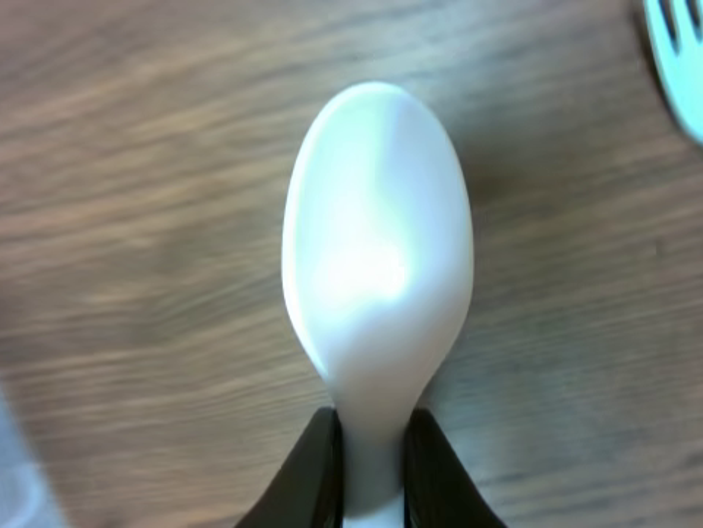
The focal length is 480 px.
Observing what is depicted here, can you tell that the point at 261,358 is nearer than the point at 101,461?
Yes

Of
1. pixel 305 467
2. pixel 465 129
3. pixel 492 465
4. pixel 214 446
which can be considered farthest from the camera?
pixel 214 446

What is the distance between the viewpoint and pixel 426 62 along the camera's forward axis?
0.440 feet

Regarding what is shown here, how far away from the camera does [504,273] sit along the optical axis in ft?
0.477

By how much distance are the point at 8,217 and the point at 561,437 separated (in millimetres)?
211

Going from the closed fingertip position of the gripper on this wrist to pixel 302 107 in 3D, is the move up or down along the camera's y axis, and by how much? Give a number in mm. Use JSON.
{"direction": "up", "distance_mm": 82}

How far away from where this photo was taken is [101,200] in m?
0.168

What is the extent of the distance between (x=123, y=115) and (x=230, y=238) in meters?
0.053

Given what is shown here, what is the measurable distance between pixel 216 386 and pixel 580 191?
141 millimetres

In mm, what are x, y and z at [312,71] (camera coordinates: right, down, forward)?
(-11, -57, 141)

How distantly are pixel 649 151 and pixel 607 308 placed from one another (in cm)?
4.7

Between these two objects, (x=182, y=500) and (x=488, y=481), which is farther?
(x=182, y=500)

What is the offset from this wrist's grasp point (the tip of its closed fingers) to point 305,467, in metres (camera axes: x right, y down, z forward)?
(-0.010, -0.005, -0.026)

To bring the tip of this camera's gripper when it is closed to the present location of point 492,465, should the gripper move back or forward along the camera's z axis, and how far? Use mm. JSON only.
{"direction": "forward", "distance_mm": 69}

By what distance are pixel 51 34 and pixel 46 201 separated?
2.20 inches

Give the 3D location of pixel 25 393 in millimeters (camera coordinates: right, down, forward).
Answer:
(-133, 53, 199)

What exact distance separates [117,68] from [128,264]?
0.066 meters

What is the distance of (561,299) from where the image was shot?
144 millimetres

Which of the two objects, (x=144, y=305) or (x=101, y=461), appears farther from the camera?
(x=101, y=461)

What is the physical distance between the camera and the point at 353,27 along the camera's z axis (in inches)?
5.35

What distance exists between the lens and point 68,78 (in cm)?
15.8

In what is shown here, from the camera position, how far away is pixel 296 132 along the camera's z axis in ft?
0.483

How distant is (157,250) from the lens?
16.8 cm

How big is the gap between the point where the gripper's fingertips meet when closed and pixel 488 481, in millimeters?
94

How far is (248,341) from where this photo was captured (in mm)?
171

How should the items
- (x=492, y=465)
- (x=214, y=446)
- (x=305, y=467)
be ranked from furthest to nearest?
(x=214, y=446), (x=492, y=465), (x=305, y=467)

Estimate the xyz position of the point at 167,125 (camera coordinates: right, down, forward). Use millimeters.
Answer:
(-59, -45, 155)
